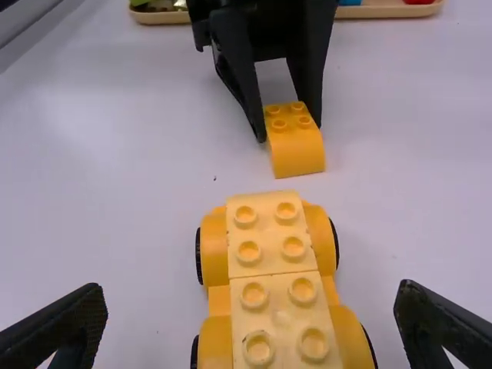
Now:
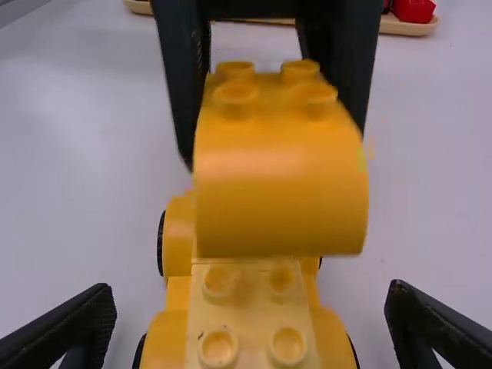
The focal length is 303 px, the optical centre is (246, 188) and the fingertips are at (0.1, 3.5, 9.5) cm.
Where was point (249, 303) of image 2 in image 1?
[280, 310]
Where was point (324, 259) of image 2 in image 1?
[340, 259]
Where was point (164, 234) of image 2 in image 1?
[201, 250]
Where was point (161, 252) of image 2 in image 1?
[200, 266]
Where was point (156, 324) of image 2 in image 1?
[205, 328]
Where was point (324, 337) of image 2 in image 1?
[343, 333]
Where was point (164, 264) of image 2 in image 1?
[204, 276]
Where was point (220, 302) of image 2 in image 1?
[256, 310]
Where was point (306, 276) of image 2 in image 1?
[324, 279]
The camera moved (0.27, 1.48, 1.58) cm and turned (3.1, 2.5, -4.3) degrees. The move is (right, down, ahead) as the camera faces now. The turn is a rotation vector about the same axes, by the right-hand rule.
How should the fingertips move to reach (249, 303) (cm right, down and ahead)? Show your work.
In image 1: (280, 310)
Lens distortion: small
Without the rotation = (280, 310) rotated by (-3.1, -2.5, 4.3) degrees = (257, 331)
Shift in y = 331 − 303 = 28 px
Pixels from centre = 331 − 188 = 143 px
Depth = (focal length × move down − pixels from centre × move ahead) ÷ shift = (303 × 1.48 − 143 × 1.58) ÷ 28 = (448.44 − 225.94) ÷ 28 = 222.5 ÷ 28 = 7.9 cm
Right of the camera = (x − centre x) × depth ÷ focal length = (249 − 246) × 7.9 ÷ 303 = 0.1 cm
Down from the camera = (y − centre y) × depth ÷ focal length = (303 − 188) × 7.9 ÷ 303 = 3.0 cm
From the fingertips = (right, down, depth) − fingertips = (0.1, 3.0, 7.9) − (0.1, 3.5, 9.5) = (0.0, -0.5, -1.6) cm
Would the fingertips close on that exact spot? maybe
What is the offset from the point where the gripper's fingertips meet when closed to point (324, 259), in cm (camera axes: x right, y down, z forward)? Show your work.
In image 1: (340, 259)
Lens distortion: small
Without the rotation = (340, 259) rotated by (-3.1, -2.5, 4.3) degrees = (321, 282)
Shift in y = 282 − 259 = 23 px
Pixels from centre = 282 − 188 = 94 px
Depth = (focal length × move down − pixels from centre × move ahead) ÷ shift = (303 × 1.48 − 94 × 1.58) ÷ 23 = (448.44 − 148.52) ÷ 23 = 299.92 ÷ 23 = 13.0 cm
Right of the camera = (x − centre x) × depth ÷ focal length = (324 − 246) × 13.0 ÷ 303 = 3.3 cm
Down from the camera = (y − centre y) × depth ÷ focal length = (259 − 188) × 13.0 ÷ 303 = 3.0 cm
From the fingertips = (right, down, depth) − fingertips = (3.3, 3.0, 13.0) − (0.1, 3.5, 9.5) = (3.2, -0.5, 3.5) cm
Would the fingertips close on that exact spot? no
